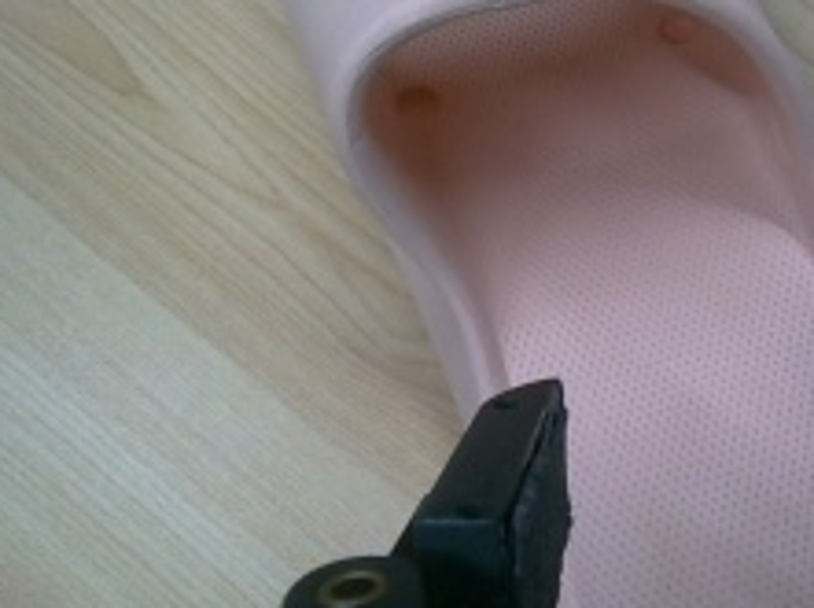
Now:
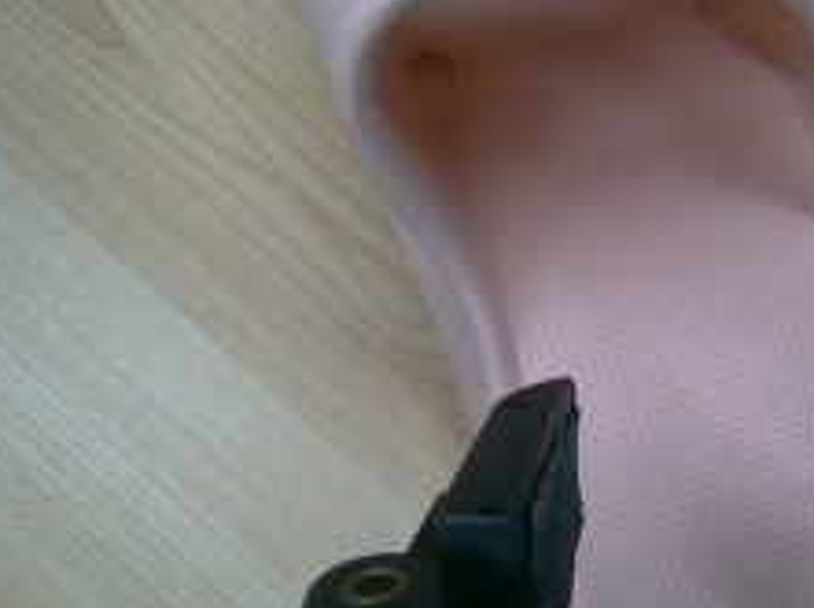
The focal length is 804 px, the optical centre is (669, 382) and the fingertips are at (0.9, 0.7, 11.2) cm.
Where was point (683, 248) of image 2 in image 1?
[652, 256]
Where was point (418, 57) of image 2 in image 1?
[406, 91]
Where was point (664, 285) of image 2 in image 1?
[637, 291]
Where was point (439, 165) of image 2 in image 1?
[428, 188]
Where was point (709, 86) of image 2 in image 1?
[671, 108]
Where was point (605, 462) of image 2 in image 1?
[594, 457]
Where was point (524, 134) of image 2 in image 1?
[504, 157]
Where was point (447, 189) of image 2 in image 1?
[435, 209]
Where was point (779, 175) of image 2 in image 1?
[737, 186]
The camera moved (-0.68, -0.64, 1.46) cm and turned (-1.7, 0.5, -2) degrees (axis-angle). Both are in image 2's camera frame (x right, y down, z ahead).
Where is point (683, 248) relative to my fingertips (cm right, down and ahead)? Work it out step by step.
Match in image 1: (652, 256)
Lens distortion: small
Without the rotation = (652, 256) rotated by (1.7, -0.5, 2) degrees = (650, 231)
Parallax in x = 650 − 683 = -33 px
Pixels from centre = 650 − 669 = -19 px
Depth = (focal length × move right − pixels from centre × move ahead) / parallax = (804 × (-0.68) − (-19) × 1.46) / (-33) = (-546.72 − (-27.74)) / (-33) = -518.98 / (-33) = 15.7 cm
Right of the camera = (x − centre x) × depth / focal length = (683 − 669) × 15.7 / 804 = 0.3 cm
Down from the camera = (y − centre y) × depth / focal length = (248 − 382) × 15.7 / 804 = -2.6 cm
Offset = (right, down, depth) − fingertips = (0.3, -2.6, 15.7) − (0.9, 0.7, 11.2) = (-0.6, -3.3, 4.5) cm
Is that point where the fingertips would close? no
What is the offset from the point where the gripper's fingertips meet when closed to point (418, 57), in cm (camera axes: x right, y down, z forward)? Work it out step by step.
Match in image 1: (406, 91)
Lens distortion: small, but the shift is too small to rely on once the turn is undone
Depth by eye ≈ 17.5 cm
Right of the camera = (x − centre x) × depth / focal length = (418 − 669) × 17.5 / 804 = -5.5 cm
Down from the camera = (y − centre y) × depth / focal length = (57 − 382) × 17.5 / 804 = -7.1 cm
Offset = (right, down, depth) − fingertips = (-5.5, -7.1, 17.5) − (0.9, 0.7, 11.2) = (-6.4, -7.8, 6.3) cm
Is that point where the fingertips would close? no
